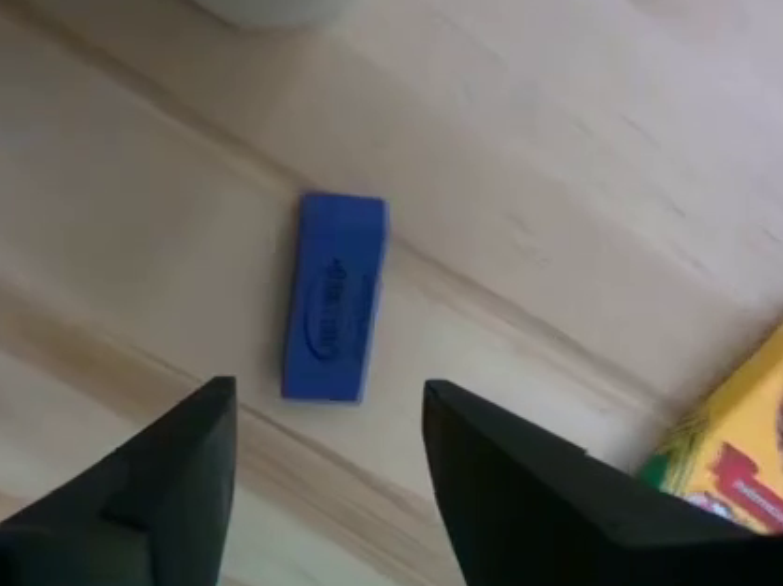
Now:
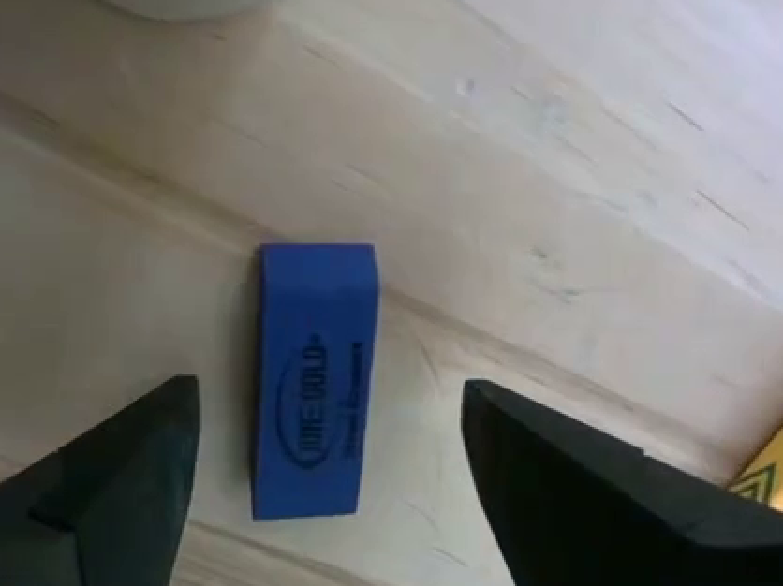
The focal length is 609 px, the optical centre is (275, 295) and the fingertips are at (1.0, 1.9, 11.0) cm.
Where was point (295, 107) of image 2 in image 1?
[335, 98]
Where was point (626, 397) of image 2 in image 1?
[585, 346]
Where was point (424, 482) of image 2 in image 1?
[414, 390]
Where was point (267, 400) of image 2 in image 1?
[299, 304]
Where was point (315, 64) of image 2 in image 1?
[354, 69]
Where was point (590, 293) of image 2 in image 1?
[556, 258]
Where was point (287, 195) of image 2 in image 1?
[325, 159]
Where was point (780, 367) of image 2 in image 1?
[718, 335]
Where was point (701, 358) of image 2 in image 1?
[649, 321]
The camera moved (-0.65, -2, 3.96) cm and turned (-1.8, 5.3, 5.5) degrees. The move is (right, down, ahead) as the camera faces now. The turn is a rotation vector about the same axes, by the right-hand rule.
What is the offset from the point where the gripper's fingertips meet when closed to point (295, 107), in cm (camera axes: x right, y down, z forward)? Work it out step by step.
In image 1: (335, 98)
Lens distortion: small
Corrected for the turn = (335, 98) rotated by (1.8, -5.3, -5.5) degrees = (259, 75)
Parallax in x = 259 - 295 = -36 px
Pixels from centre = 259 - 275 = -16 px
Depth = (focal length * move right - pixels from centre * move ahead) / parallax = (609 * (-0.65) - (-16) * 3.96) / (-36) = (-395.85 - (-63.36)) / (-36) = -332.49 / (-36) = 9.2 cm
Right of the camera = (x - centre x) * depth / focal length = (295 - 275) * 9.2 / 609 = 0.3 cm
Down from the camera = (y - centre y) * depth / focal length = (107 - 295) * 9.2 / 609 = -2.8 cm
Offset = (right, down, depth) - fingertips = (0.3, -2.8, 9.2) - (1.0, 1.9, 11.0) = (-0.7, -4.7, -1.8) cm
Between the fingers? no
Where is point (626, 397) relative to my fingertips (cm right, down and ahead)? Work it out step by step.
In image 1: (585, 346)
Lens distortion: small
Corrected for the turn = (585, 346) rotated by (1.8, -5.3, -5.5) degrees = (519, 299)
Parallax in x = 519 - 626 = -107 px
Pixels from centre = 519 - 275 = 244 px
Depth = (focal length * move right - pixels from centre * move ahead) / parallax = (609 * (-0.65) - 244 * 3.96) / (-107) = (-395.85 - 966.24) / (-107) = -1362.09 / (-107) = 12.7 cm
Right of the camera = (x - centre x) * depth / focal length = (626 - 275) * 12.7 / 609 = 7.3 cm
Down from the camera = (y - centre y) * depth / focal length = (397 - 295) * 12.7 / 609 = 2.1 cm
Offset = (right, down, depth) - fingertips = (7.3, 2.1, 12.7) - (1.0, 1.9, 11.0) = (6.3, 0.2, 1.7) cm
Between the fingers? no
